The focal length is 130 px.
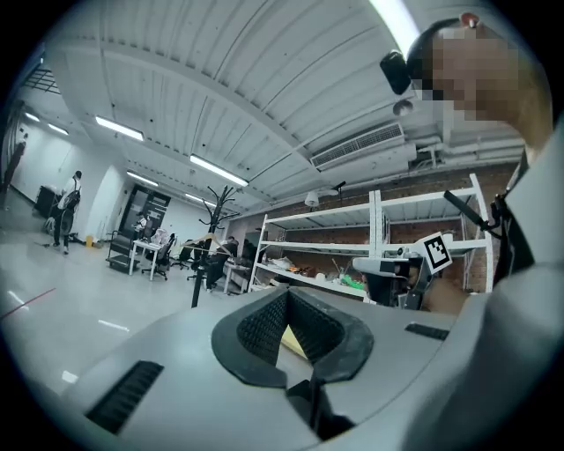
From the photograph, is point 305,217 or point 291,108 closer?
point 291,108

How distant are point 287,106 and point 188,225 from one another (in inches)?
230.14

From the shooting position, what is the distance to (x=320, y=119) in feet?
4.61

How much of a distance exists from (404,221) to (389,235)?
0.914ft

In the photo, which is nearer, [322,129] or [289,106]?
[289,106]

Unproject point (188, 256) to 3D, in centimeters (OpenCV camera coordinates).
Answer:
(-364.6, 123.6, 433.6)

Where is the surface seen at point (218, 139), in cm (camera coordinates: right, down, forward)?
(-115.6, -150.3, 198.5)

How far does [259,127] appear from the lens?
57.47 inches

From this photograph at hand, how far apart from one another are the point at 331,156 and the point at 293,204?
1.70 meters

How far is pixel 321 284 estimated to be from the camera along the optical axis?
1363 millimetres

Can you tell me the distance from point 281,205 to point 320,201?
1.21 m

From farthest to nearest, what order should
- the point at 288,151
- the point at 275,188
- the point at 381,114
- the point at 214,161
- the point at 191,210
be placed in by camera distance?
the point at 191,210
the point at 275,188
the point at 214,161
the point at 288,151
the point at 381,114

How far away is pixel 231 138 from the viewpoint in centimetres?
195.2

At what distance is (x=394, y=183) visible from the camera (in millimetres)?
1586

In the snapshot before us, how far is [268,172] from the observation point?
2.76 m

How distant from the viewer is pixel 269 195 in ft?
12.77

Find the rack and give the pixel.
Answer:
(217, 203)

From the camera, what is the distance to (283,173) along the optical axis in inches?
105.80
